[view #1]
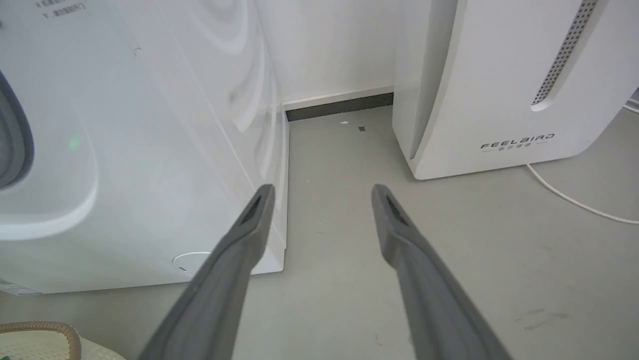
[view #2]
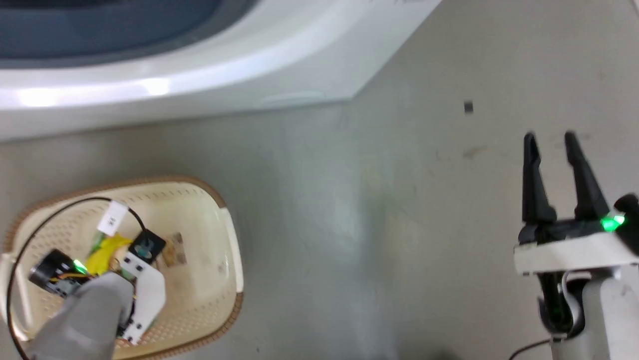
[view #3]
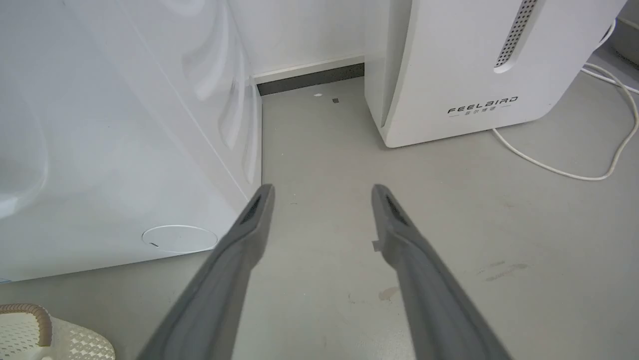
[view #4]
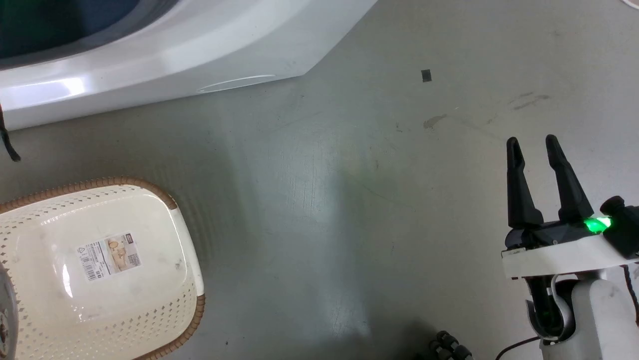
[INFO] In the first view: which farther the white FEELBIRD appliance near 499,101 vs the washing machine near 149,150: white FEELBIRD appliance
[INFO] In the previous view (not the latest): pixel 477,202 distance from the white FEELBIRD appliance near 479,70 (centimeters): 24.4
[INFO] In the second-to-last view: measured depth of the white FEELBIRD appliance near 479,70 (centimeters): 41.4
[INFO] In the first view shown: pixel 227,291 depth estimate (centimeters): 6.5
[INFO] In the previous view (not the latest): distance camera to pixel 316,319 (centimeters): 39.3
